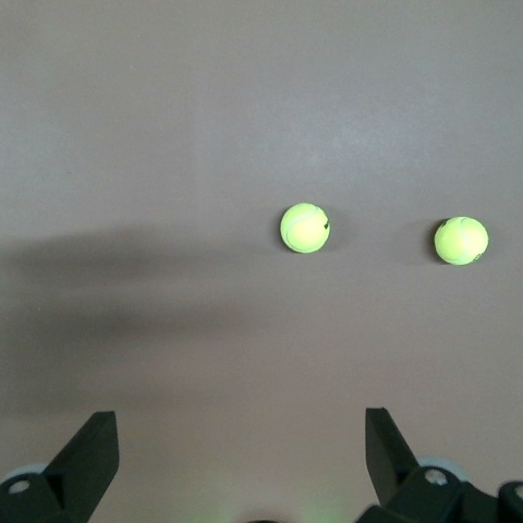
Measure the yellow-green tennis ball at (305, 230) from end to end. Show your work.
True size ≈ 6.7 cm
Edges: (305, 203), (305, 253)
Size in the image = 253 - 203 = 50 px
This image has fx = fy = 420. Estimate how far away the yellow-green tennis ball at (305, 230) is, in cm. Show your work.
Distance = focal length · true size / size in the image = 420 · 6.7 / 50 = 56.3 cm
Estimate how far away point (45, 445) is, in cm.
67.0
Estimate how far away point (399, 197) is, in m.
0.601
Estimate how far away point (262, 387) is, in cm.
65.1
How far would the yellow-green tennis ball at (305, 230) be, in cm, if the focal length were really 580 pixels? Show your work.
Distance = focal length · true size / size in the image = 580 · 6.7 / 50 = 77.7 cm
